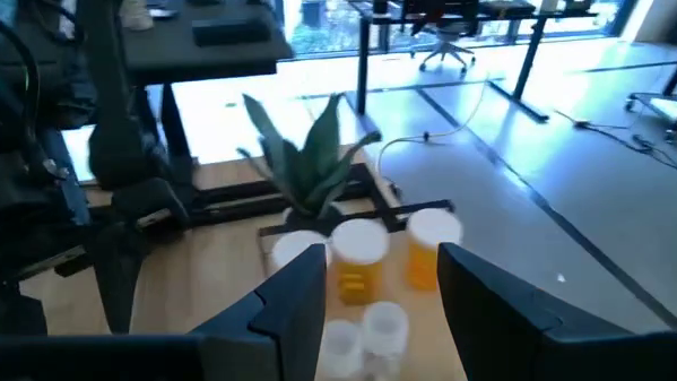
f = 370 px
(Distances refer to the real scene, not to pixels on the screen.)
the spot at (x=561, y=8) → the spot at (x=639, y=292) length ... 5.9 feet.
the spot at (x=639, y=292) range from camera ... 5.0 feet.
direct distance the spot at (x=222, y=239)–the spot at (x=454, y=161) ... 6.6 feet.
